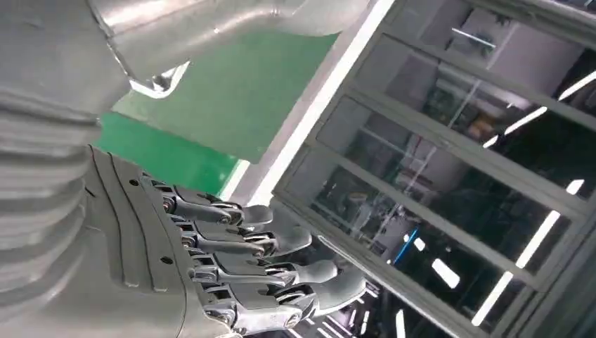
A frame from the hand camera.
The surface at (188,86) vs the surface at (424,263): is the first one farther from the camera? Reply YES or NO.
NO
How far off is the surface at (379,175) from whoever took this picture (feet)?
8.5
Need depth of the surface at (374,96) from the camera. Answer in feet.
8.7
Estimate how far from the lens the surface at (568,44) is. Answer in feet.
7.3
